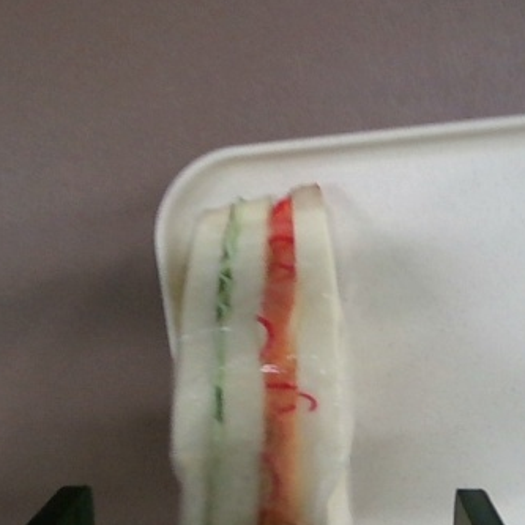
State the distance between the gripper fingertips and the sandwich at 265,443.
=> The fingertips are 15 mm from the sandwich at 265,443.
